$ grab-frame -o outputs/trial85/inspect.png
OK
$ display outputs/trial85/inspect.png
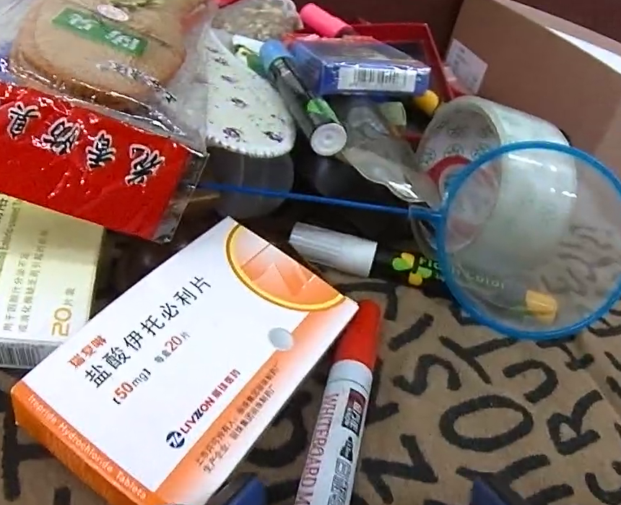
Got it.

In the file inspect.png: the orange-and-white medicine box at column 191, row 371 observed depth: 158 millimeters.
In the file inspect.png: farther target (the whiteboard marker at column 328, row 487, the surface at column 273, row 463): The surface at column 273, row 463.
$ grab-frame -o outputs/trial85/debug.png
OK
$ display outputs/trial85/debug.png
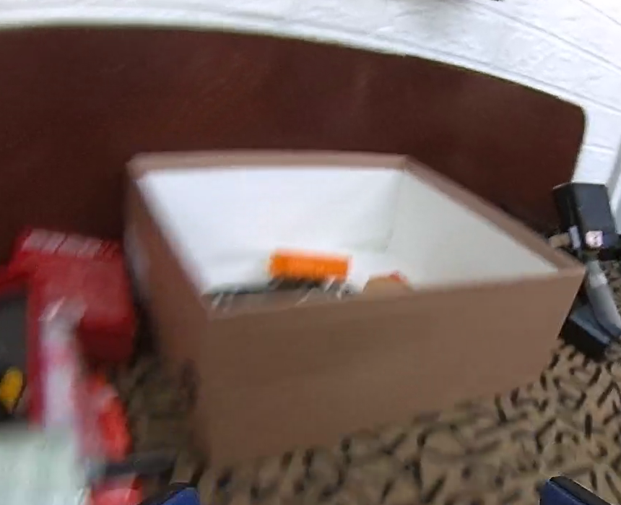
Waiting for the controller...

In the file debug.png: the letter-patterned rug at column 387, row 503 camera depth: 291 millimeters.
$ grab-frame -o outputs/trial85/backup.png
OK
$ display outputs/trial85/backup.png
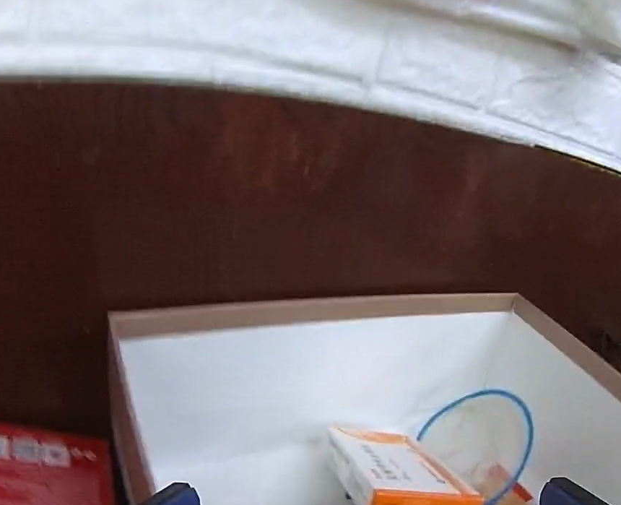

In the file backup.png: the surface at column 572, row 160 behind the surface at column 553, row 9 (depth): 62 millimeters.
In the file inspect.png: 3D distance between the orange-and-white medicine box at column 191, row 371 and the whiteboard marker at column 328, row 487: 54 millimeters.
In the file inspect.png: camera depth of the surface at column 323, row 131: 212 millimeters.
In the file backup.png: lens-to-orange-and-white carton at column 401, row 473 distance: 277 millimeters.
